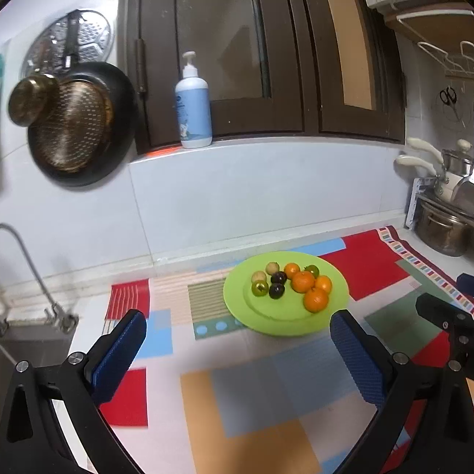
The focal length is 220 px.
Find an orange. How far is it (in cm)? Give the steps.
Position in the image: (316, 298)
Edge pixels: (306, 309), (324, 291)
Span in pixels = √((324 - 306)² + (309 - 291)²) = 25 px
Real span ≈ 3.9 cm
Distance = focal length × real span / span in pixels = 220 × 3.9 / 25 = 34.3 cm
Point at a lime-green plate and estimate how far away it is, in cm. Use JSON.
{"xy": [284, 316], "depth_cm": 33.6}
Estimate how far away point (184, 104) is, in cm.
31.6
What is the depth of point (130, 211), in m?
0.376
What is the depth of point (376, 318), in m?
0.307
